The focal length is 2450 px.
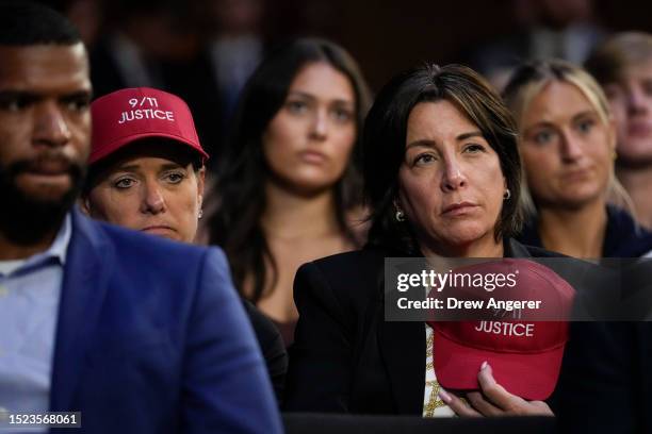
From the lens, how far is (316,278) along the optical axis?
6531 mm

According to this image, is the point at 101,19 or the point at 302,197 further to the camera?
the point at 101,19

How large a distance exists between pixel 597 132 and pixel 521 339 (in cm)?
239

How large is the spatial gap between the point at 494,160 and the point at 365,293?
0.56m

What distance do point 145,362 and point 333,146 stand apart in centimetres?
460

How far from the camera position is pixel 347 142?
9.06 metres

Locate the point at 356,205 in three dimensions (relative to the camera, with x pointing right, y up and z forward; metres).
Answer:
(0.11, 0.04, 9.12)

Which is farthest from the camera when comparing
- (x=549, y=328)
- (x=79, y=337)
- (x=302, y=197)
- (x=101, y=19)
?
(x=101, y=19)

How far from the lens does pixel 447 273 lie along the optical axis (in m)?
6.56

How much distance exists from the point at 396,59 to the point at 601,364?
10.6 meters

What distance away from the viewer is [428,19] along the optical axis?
15.4 meters

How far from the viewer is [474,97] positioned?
6.70 m

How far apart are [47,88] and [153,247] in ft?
1.33

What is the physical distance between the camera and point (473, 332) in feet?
20.2

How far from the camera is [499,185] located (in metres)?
6.70

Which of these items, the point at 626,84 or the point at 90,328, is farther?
the point at 626,84

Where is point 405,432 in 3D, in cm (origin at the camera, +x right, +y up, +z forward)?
(16, -44, 503)

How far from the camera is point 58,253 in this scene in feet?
15.0

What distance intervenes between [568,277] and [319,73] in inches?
111

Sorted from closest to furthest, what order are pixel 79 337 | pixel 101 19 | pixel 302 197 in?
pixel 79 337, pixel 302 197, pixel 101 19

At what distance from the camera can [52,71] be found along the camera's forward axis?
14.9 feet

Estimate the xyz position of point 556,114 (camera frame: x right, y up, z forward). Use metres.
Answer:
(0.80, 0.35, 8.44)

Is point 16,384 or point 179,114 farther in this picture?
point 179,114
